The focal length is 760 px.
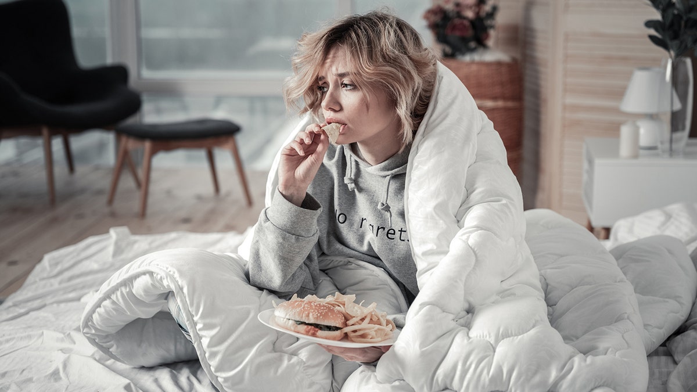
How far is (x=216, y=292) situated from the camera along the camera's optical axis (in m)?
1.40

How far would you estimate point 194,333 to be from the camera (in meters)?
1.38

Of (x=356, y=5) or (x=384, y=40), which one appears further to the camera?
(x=356, y=5)

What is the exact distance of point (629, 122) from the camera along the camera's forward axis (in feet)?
9.15

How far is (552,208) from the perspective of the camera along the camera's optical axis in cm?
345

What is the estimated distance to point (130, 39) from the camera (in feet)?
15.9

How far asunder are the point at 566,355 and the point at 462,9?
283cm

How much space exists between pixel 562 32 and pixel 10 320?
245cm

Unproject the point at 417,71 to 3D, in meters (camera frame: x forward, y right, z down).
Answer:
(1.52, 0.14, -0.25)

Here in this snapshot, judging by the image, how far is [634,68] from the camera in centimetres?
321

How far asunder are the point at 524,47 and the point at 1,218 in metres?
2.74

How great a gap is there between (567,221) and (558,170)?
1513 mm

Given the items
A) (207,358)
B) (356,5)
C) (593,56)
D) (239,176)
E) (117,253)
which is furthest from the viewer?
(356,5)

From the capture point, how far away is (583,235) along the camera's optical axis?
1824 millimetres

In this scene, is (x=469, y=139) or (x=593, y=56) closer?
(x=469, y=139)

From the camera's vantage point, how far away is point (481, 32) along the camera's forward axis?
3.79 metres

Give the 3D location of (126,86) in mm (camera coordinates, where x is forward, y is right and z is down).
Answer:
(4324, -1259, -624)

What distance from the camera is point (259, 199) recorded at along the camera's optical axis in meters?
4.05

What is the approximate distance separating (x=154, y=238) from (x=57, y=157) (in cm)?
285

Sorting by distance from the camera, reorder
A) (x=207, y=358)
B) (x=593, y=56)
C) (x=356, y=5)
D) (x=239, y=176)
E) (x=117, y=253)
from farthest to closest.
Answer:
(x=356, y=5)
(x=239, y=176)
(x=593, y=56)
(x=117, y=253)
(x=207, y=358)

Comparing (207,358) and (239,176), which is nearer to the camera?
(207,358)

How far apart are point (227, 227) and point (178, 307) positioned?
2.10m

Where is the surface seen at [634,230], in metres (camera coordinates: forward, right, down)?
(2.26, 0.85, 0.10)
